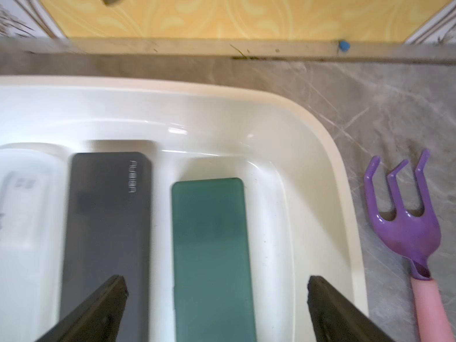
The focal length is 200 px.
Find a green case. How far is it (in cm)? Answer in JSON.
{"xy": [213, 295], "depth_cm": 17.0}
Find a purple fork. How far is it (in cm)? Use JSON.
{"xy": [410, 234], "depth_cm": 20.1}
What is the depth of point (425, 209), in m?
0.206
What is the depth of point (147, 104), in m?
0.154
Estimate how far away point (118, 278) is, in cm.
9.3
